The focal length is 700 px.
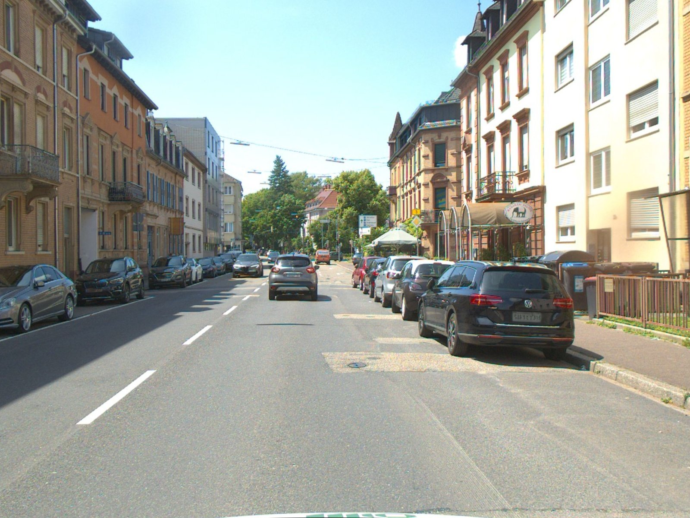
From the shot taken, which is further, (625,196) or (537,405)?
(625,196)

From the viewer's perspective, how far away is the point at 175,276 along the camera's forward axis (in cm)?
3544

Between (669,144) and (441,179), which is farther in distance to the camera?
(441,179)

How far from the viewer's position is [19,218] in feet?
80.6

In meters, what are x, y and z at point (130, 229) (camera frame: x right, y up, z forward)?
(-12.76, 1.67, 41.06)

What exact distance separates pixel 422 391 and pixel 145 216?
39251mm

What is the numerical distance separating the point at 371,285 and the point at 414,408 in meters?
19.1

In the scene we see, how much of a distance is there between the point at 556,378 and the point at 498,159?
26503 millimetres

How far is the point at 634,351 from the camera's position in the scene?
10.8 meters

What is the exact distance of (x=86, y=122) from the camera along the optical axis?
104ft

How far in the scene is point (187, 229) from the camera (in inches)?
2403

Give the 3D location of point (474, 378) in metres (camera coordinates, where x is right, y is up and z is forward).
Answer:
(1.80, -1.57, 9.73)

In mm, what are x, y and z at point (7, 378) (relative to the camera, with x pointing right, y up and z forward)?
(-4455, -1506, 9085)

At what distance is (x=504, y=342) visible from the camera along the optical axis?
10151mm

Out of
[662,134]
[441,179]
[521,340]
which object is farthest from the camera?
[441,179]

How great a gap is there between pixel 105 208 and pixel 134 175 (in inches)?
260

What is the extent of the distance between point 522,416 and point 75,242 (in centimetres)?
2717

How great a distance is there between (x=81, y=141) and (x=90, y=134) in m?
1.61

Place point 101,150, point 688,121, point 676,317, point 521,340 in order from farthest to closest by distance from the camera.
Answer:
point 101,150, point 688,121, point 676,317, point 521,340

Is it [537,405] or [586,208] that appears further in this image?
[586,208]

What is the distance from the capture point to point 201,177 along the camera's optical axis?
230 feet

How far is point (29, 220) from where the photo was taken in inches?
997

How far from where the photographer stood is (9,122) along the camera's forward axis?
23.9 m
